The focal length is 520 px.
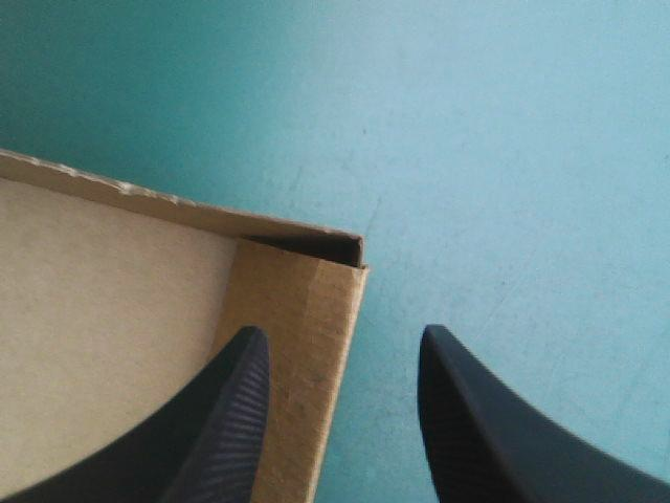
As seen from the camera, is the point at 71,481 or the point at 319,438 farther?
the point at 319,438

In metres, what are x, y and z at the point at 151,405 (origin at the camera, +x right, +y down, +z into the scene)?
(-0.095, 0.093, 0.272)

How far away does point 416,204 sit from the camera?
11.44 inches

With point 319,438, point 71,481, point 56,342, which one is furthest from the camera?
point 56,342

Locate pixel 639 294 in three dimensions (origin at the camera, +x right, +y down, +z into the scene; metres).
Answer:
(0.172, 0.038, 0.294)

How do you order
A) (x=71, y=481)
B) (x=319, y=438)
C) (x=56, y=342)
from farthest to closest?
(x=56, y=342) > (x=319, y=438) > (x=71, y=481)

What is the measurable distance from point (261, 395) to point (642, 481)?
0.070 meters

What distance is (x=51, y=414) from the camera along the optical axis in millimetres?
269

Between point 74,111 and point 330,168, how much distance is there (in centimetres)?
14.1

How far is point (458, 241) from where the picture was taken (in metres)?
0.291

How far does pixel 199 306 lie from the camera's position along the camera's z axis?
276mm

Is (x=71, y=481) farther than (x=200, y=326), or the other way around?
(x=200, y=326)

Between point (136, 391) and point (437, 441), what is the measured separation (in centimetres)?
21.3

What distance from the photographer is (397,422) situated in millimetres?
281

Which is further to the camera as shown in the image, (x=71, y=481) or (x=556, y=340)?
(x=556, y=340)

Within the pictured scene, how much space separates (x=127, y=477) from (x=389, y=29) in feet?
0.908

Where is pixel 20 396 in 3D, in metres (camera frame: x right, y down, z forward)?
(-0.161, 0.087, 0.269)

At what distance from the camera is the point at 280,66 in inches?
11.41

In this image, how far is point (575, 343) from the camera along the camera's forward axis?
0.953ft

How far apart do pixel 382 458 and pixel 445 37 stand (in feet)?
0.773

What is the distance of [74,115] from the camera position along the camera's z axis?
0.925 ft

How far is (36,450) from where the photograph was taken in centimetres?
26.8

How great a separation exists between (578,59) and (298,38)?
16.1cm
